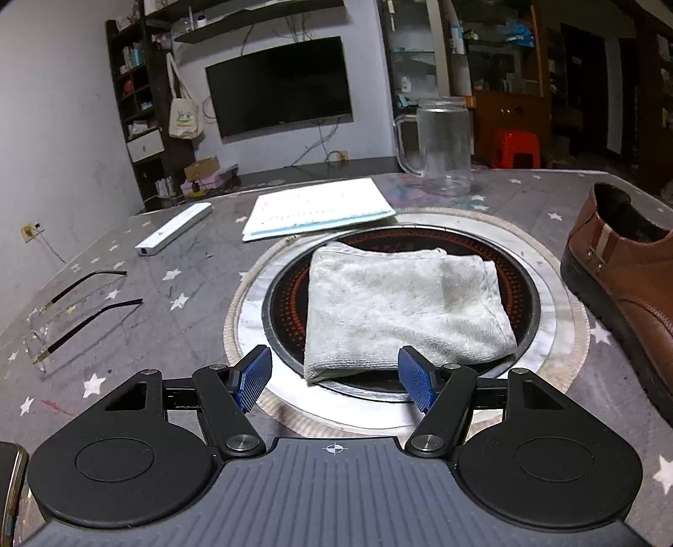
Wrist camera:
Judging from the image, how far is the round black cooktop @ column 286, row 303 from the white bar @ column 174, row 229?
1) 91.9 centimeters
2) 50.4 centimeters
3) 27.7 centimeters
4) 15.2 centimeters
3)
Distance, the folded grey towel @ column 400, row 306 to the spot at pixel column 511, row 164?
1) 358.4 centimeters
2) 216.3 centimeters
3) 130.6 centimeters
2)
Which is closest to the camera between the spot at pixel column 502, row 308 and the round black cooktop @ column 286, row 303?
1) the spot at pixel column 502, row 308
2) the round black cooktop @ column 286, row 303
1)
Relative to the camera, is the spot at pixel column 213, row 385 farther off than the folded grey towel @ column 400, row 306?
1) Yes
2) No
2)
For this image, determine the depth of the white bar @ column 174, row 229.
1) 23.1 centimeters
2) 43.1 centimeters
2)
